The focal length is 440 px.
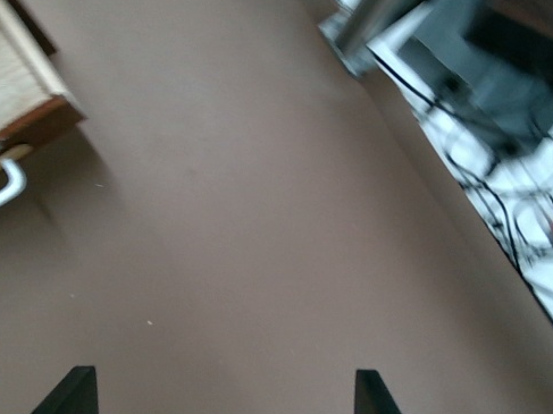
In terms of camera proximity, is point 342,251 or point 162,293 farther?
point 342,251

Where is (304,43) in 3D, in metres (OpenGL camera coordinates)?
(0.039, 0.226, -0.617)

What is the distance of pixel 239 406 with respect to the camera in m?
0.559

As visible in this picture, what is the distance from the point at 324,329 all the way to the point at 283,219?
15.7 centimetres

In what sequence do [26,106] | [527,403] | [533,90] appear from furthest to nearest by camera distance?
1. [527,403]
2. [533,90]
3. [26,106]

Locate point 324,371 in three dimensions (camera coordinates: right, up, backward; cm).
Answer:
(6.3, -21.9, -58.0)

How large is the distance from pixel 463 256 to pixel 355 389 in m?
0.539

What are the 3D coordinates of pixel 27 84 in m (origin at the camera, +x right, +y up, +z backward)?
(-0.253, 0.125, -0.438)

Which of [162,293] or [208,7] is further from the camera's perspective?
[208,7]

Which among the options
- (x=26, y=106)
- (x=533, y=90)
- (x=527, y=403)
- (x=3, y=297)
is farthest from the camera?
(x=527, y=403)

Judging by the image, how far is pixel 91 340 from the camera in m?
0.538

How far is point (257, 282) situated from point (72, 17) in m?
0.425

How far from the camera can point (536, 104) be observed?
56.5 centimetres

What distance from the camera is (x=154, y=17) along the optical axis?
1.929 feet

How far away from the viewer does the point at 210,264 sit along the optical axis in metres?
0.570

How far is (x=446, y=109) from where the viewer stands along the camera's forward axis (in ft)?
1.781

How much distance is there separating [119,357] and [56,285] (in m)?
0.122

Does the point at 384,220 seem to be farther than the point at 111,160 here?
Yes

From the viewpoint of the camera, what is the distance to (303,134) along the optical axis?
0.605m

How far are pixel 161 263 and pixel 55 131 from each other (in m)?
0.207

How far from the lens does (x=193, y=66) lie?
59.0cm

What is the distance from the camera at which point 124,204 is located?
1.834 feet

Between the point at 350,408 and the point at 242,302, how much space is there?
204 mm
